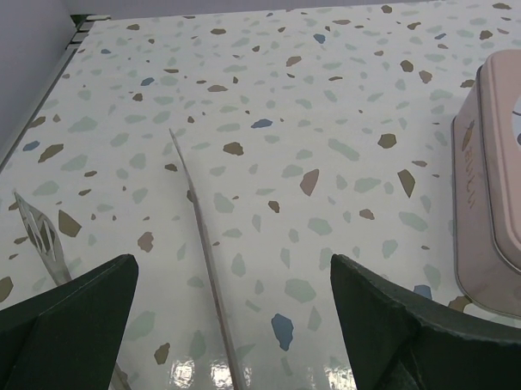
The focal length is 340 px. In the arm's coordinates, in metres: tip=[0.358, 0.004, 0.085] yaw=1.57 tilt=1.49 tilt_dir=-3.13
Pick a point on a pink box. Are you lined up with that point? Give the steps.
Pink box: pixel (487, 124)
Where the gripper would land, going straight down: (250, 319)
Gap right in the picture ≈ 0.157 m
Gap up in the picture ≈ 0.099 m
Picture right, in the arm's axes = (cos(yaw), sin(yaw)) = (cos(1.57), sin(1.57)) = (0.001, 1.000)
Picture up, in the arm's axes = (-sin(yaw), cos(yaw)) = (-1.000, 0.001)
Move = gap right × picture right + gap up × picture up = 0.157 × (0.001, 1.000) + 0.099 × (-1.000, 0.001) = (-0.099, 0.157) m
New position = tip + move = (0.358, 0.004) + (-0.099, 0.157) = (0.259, 0.161) m
Length of the move = √((-0.099)² + 0.157²) = 0.186 m
Lined up (within 0.02 m)? 0.186 ≥ 0.02, so no
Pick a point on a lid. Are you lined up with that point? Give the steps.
Lid: pixel (500, 75)
Where the gripper would land, going straight down: (250, 319)
Gap right in the picture ≈ 0.180 m
Gap up in the picture ≈ 0.140 m
Picture right, in the arm's axes = (cos(yaw), sin(yaw)) = (cos(1.57), sin(1.57)) = (0.001, 1.000)
Picture up, in the arm's axes = (-sin(yaw), cos(yaw)) = (-1.000, 0.001)
Move = gap right × picture right + gap up × picture up = 0.180 × (0.001, 1.000) + 0.140 × (-1.000, 0.001) = (-0.140, 0.180) m
New position = tip + move = (0.358, 0.004) + (-0.140, 0.180) = (0.218, 0.184) m
Length of the move = √((-0.140)² + 0.180²) = 0.228 m
Lined up (within 0.02 m)? 0.228 ≥ 0.02, so no
